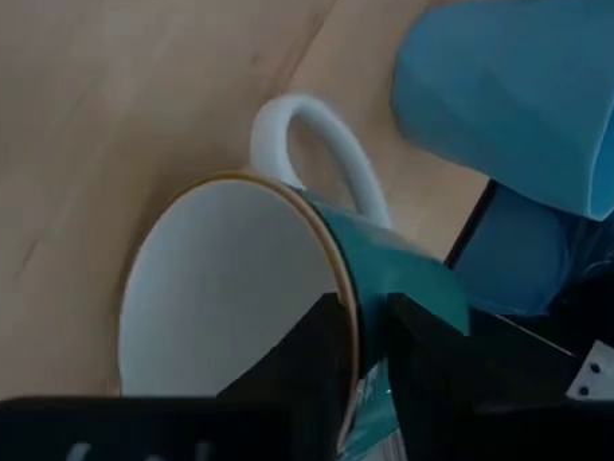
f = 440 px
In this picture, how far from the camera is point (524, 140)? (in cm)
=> 16.4 centimetres.
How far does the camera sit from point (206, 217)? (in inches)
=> 5.5 inches.
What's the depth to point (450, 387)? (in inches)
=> 2.4 inches.
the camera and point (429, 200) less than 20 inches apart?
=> Yep.
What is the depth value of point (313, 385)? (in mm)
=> 62 millimetres.
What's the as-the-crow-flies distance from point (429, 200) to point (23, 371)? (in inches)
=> 8.9 inches.
